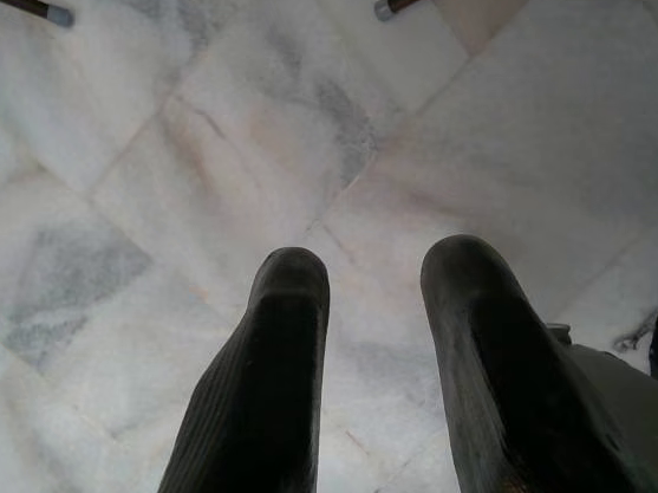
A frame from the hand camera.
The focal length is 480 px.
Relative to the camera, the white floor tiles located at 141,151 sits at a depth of 69.3cm.
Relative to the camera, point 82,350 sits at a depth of 72.2cm.
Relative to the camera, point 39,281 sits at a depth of 72.6cm.
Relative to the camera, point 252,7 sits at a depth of 66.7cm.
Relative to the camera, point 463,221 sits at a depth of 64.1cm.
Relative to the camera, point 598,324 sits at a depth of 62.1cm.
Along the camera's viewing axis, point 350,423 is 67.0cm out.
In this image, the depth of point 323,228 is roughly 66.5cm.
